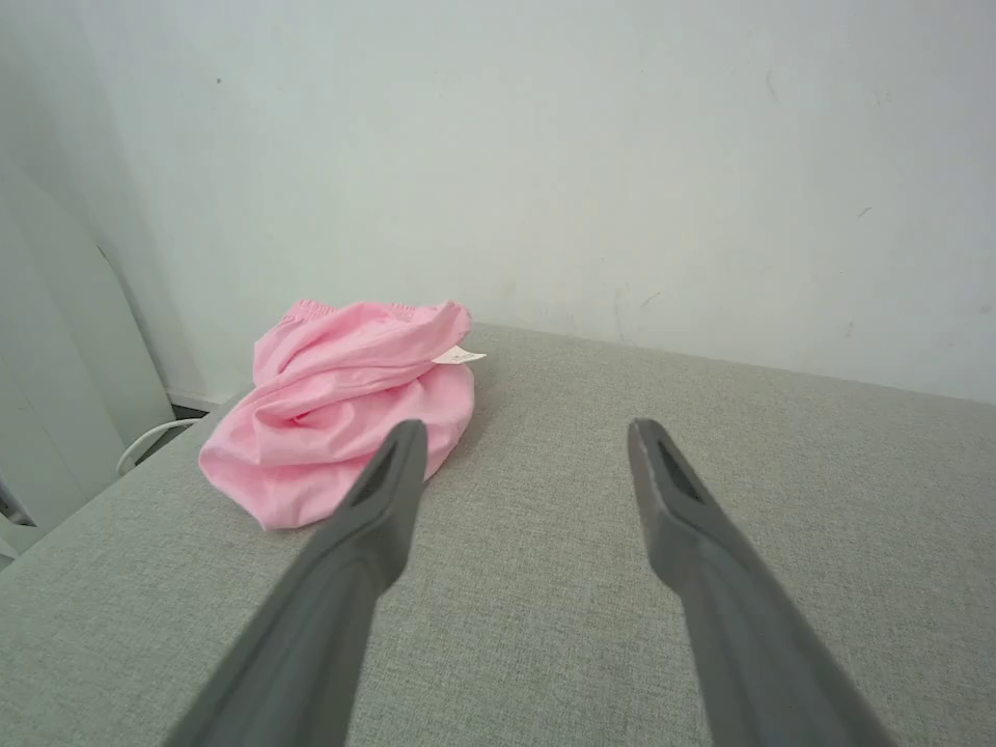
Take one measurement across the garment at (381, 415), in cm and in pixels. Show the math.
Actual size ≈ 13.8 cm
Opposite edges: (226, 415), (470, 415)
Size in the image = 470 − 226 = 244 px
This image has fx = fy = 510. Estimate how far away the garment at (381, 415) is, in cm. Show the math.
Distance from the camera = focal length × actual size / size in the image = 510 × 13.8 / 244 = 28.8 cm
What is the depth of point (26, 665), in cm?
22.3
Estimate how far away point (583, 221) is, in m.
0.600
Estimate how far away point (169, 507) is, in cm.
30.4
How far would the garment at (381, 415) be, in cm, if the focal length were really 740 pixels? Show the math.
Distance from the camera = focal length × actual size / size in the image = 740 × 13.8 / 244 = 41.9 cm
